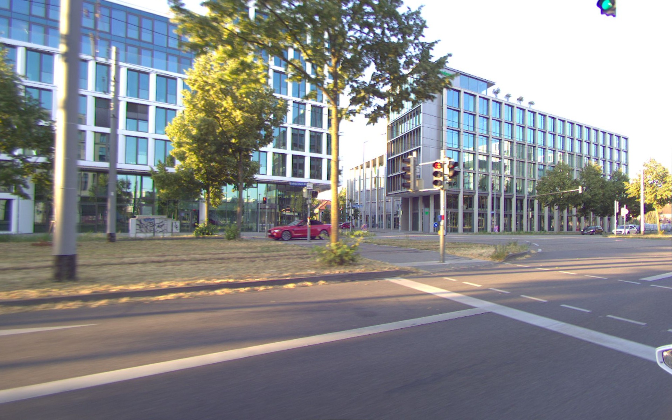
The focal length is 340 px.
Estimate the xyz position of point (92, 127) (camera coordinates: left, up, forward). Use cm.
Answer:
(2472, 820, 3468)

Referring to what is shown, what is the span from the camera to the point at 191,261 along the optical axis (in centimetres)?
971

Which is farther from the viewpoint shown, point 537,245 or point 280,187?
point 280,187

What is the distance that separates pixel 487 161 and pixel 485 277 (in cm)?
6302

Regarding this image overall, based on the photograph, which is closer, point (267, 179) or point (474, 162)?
point (267, 179)

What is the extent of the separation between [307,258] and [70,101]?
6387 millimetres

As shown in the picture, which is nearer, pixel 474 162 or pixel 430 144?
pixel 430 144

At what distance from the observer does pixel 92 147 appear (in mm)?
34854

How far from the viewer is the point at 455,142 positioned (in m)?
61.8

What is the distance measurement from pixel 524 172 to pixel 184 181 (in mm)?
67305

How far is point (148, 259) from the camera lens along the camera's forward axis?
9781 mm

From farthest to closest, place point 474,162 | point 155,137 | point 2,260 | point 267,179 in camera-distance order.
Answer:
point 474,162 > point 267,179 > point 155,137 > point 2,260

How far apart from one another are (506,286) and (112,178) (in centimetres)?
1671

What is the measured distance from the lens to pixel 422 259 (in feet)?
35.3

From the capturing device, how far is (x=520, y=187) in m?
71.3

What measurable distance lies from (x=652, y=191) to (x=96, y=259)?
59274 mm

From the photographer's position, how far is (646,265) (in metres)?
10.9

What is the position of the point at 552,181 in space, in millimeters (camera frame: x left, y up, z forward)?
(-34132, 4696, 55095)

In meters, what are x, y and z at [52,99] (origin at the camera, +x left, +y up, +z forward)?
(5.05, 1.91, 6.08)

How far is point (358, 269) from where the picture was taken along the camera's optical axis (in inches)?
319

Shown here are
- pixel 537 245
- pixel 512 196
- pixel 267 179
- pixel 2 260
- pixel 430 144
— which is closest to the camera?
pixel 2 260

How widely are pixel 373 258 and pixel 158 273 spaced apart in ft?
20.0

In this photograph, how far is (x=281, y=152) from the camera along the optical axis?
4492cm
